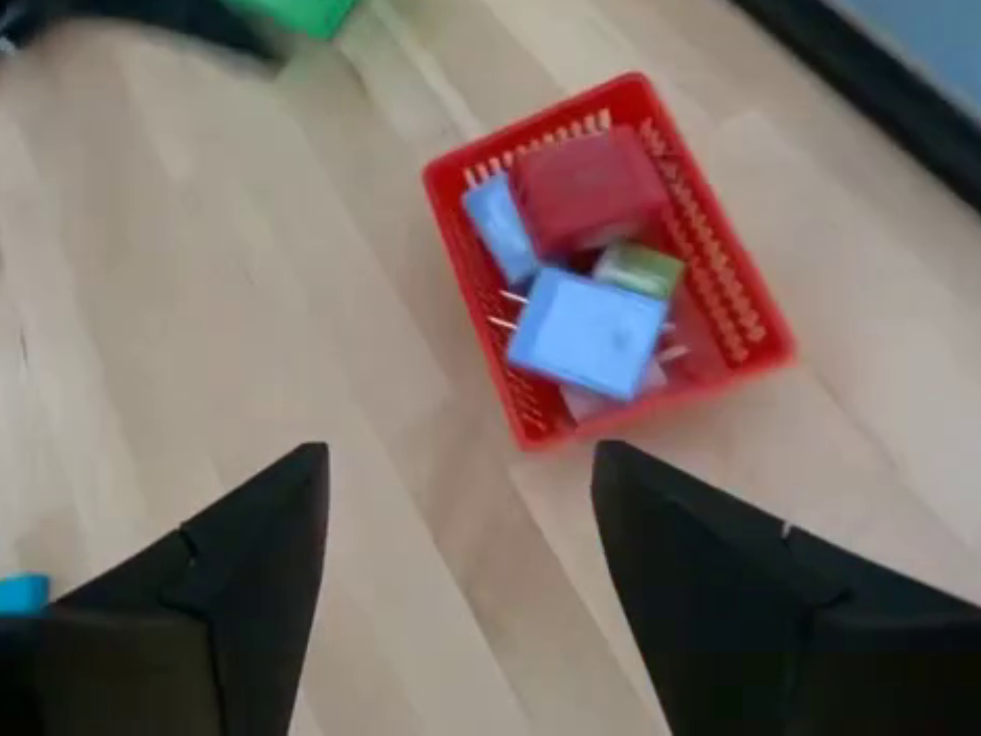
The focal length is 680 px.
which way does the red basket at pixel 739,341 need to move to get to the red block at pixel 590,193? left or right?
left
What vertical direction in the picture is the red basket at pixel 739,341 from the red block at pixel 590,193, up or down?
down
Would 0.3 m of travel straight ahead put the fingertips further forward than the red basket at pixel 739,341?
yes
